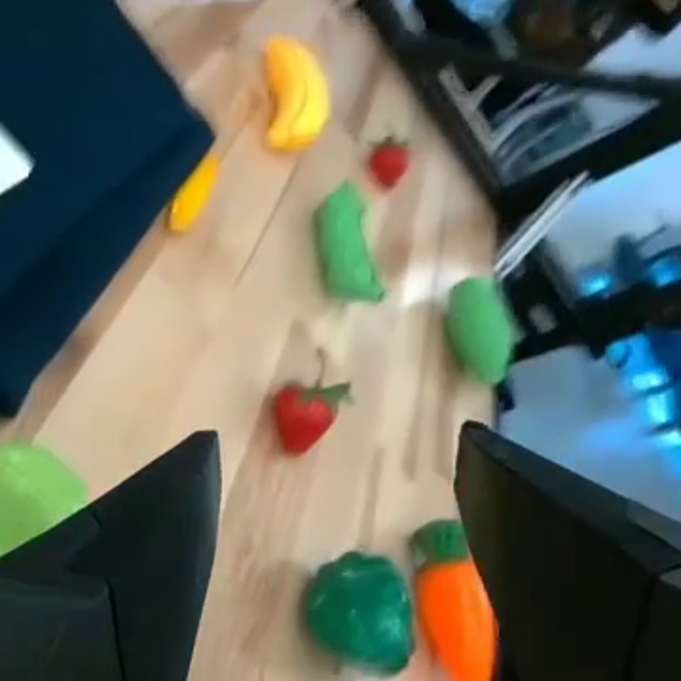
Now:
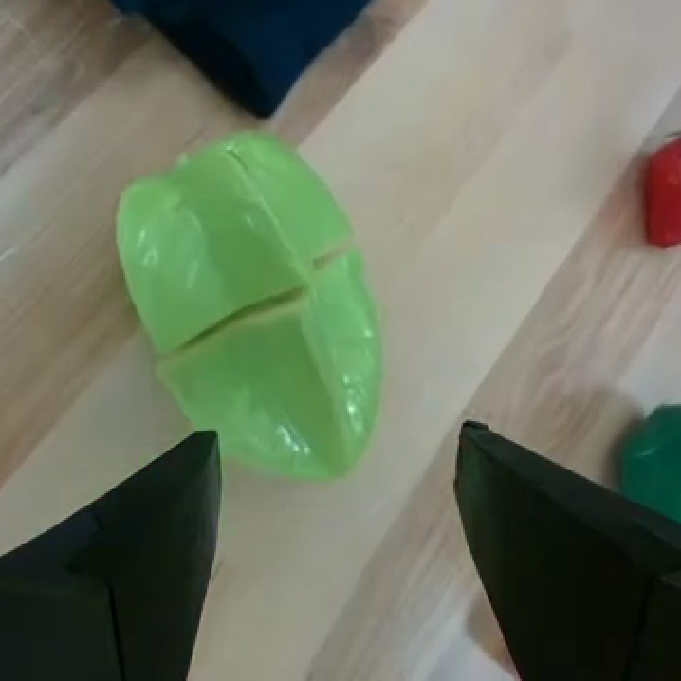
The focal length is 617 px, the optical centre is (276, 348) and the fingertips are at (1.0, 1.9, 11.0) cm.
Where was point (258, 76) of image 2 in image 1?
[5, 394]
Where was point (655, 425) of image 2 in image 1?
[320, 580]
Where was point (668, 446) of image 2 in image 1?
[330, 593]
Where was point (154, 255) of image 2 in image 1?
out of view
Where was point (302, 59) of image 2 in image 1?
[33, 375]
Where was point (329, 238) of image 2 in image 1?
[73, 499]
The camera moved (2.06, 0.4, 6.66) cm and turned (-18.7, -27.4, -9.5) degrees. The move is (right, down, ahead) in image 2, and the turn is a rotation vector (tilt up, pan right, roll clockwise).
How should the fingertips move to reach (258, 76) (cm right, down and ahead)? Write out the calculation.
In image 1: (5, 394)
Lens distortion: small
Without the rotation = (5, 394) rotated by (18.7, 27.4, 9.5) degrees = (326, 171)
Shift in y = 171 − 76 = 95 px
Pixels from centre = 171 − 348 = -177 px
Depth = (focal length × move down − pixels from centre × move ahead) / shift = (617 × 0.4 − (-177) × 6.66) / 95 = (246.8 − (-1178.82)) / 95 = 1425.62 / 95 = 15.0 cm
Right of the camera = (x − centre x) × depth / focal length = (258 − 276) × 15.0 / 617 = -0.4 cm
Down from the camera = (y − centre y) × depth / focal length = (76 − 348) × 15.0 / 617 = -6.6 cm
Offset = (right, down, depth) − fingertips = (-0.4, -6.6, 15.0) − (1.0, 1.9, 11.0) = (-1.4, -8.5, 4.0) cm
Would the fingertips close on that exact spot? no
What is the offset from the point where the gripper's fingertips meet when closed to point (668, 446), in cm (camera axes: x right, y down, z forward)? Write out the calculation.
In image 1: (330, 593)
Lens distortion: too large to triangulate
Depth by eye ≈ 18.8 cm
Right of the camera ≈ 12.1 cm
Down from the camera ≈ 3.0 cm
Offset = (right, down, depth) − fingertips = (12.1, 3.0, 18.8) − (1.0, 1.9, 11.0) = (11.1, 1.1, 7.8) cm
Would the fingertips close on that exact spot? no
